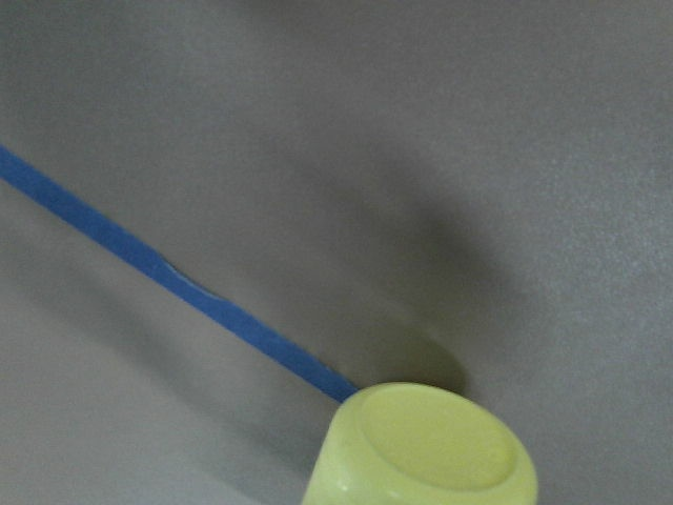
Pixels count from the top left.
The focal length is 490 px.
The range from the camera to the spot at (144, 340) is 16.9 cm.
Of the spot at (420, 305) and the spot at (415, 463), the lower depth value goes to the spot at (415, 463).
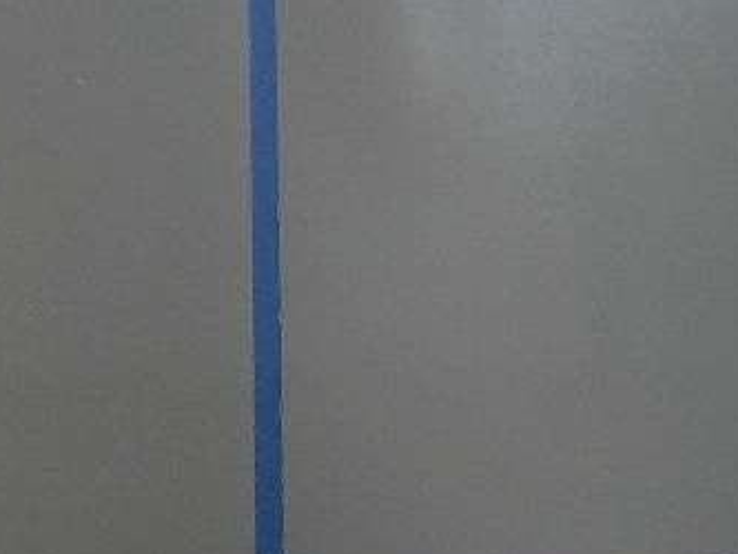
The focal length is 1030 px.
The range from the camera to the spot at (151, 331) is 35.8 cm.
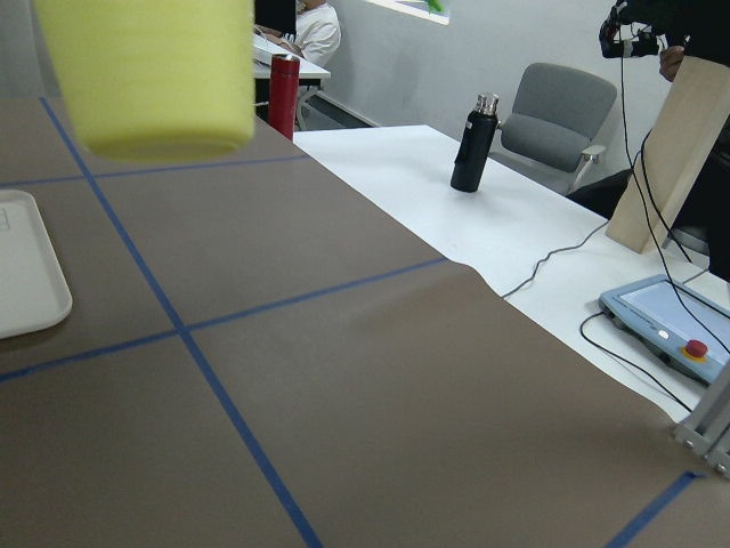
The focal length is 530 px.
The range from the camera to the spot at (54, 315) is 54.2 cm.
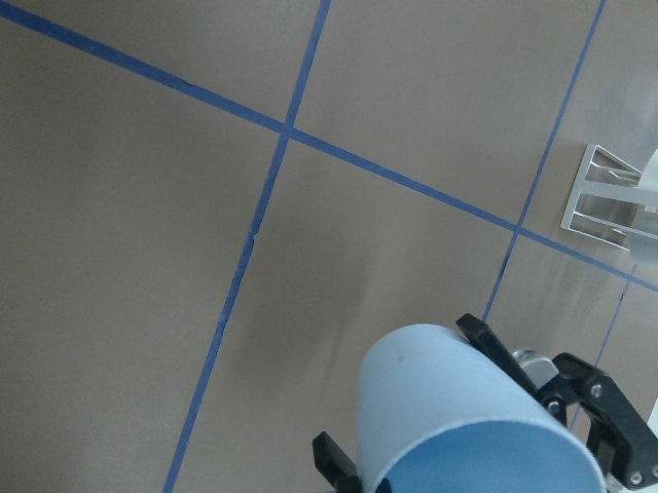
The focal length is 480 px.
The range from the camera to the spot at (276, 347) is 49.8 cm.
